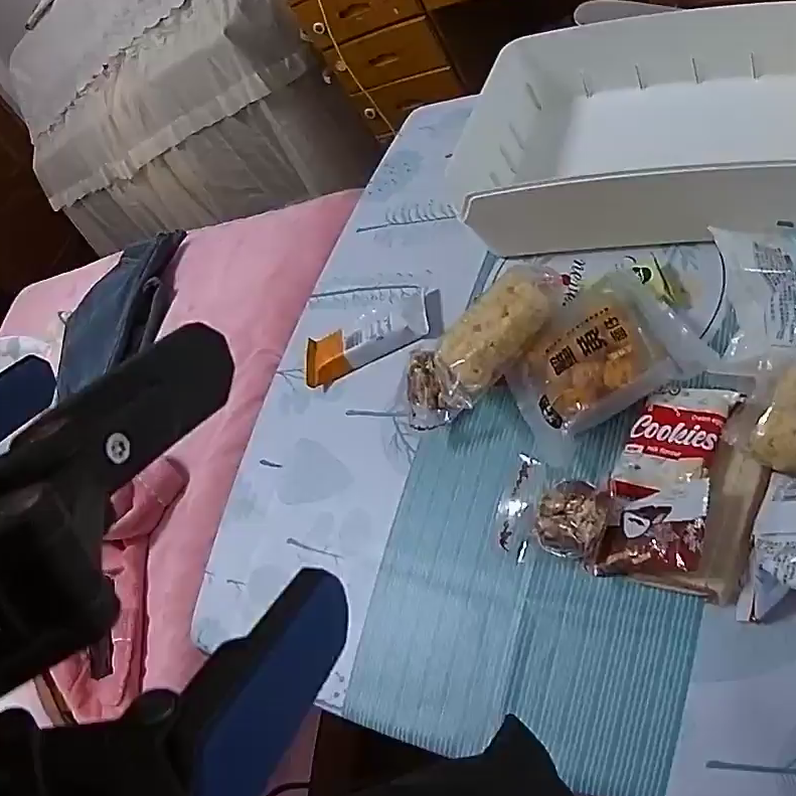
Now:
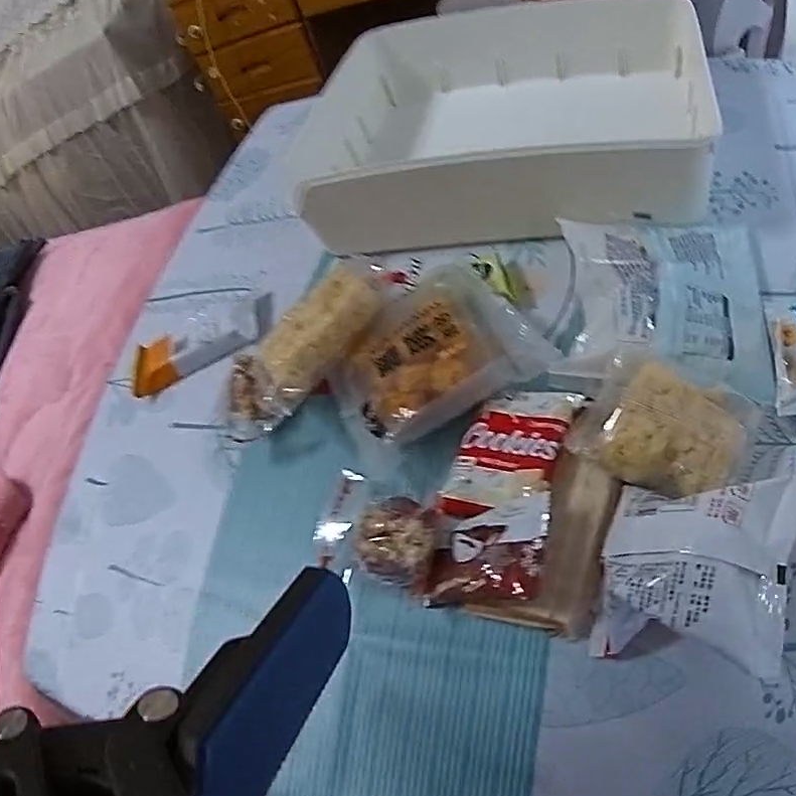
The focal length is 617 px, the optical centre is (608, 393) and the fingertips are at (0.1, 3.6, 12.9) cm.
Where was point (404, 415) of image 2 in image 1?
[579, 408]
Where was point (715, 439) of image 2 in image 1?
out of view
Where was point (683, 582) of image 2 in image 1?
out of view
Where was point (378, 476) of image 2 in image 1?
[555, 461]
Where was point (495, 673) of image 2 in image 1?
[654, 634]
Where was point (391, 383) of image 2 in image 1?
[567, 380]
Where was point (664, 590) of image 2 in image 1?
out of view
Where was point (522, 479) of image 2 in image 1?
[685, 466]
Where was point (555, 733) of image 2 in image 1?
[702, 686]
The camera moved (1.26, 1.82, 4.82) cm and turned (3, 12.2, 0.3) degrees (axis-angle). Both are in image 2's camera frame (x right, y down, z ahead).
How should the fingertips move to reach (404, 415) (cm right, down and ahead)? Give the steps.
In image 1: (579, 408)
Lens distortion: too large to triangulate
Estimated depth ≈ 32.1 cm
Right of the camera ≈ -11.1 cm
Down from the camera ≈ 1.2 cm
From the fingertips = (right, down, depth) − fingertips = (-11.1, 1.2, 32.1) − (0.1, 3.6, 12.9) = (-11.2, -2.4, 19.2) cm
Is that point where the fingertips would close? no
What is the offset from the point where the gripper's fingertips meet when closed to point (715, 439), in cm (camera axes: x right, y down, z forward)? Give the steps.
In image 1: out of view, so can't triangulate
Estimated depth ≈ 30.3 cm
Right of the camera = (x − centre x) × depth / focal length = (715 − 608) × 30.3 / 617 = 5.3 cm
Down from the camera = (y − centre y) × depth / focal length = (439 − 393) × 30.3 / 617 = 2.3 cm
From the fingertips = (right, down, depth) − fingertips = (5.3, 2.3, 30.3) − (0.1, 3.6, 12.9) = (5.2, -1.3, 17.4) cm
Is that point where the fingertips would close? no
